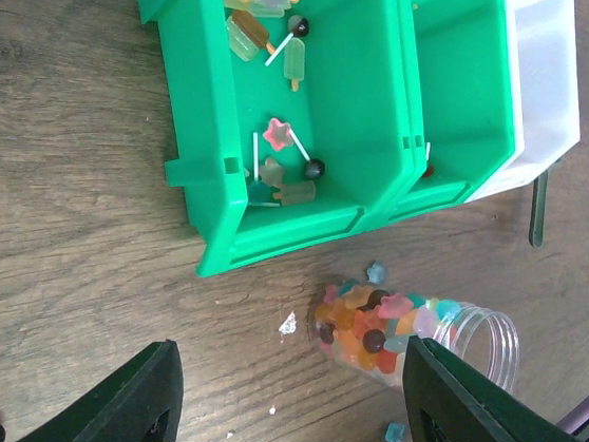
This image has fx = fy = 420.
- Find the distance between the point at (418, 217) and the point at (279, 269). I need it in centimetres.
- 15.3 cm or so.
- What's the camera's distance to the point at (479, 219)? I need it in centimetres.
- Somewhere near 43.2 cm.
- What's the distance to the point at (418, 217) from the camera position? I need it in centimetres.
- The depth is 37.1 cm.
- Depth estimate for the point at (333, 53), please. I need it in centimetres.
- It's roughly 26.4 cm from the lens.
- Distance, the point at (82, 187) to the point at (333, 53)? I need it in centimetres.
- approx 17.0 cm
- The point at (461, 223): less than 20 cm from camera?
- No.
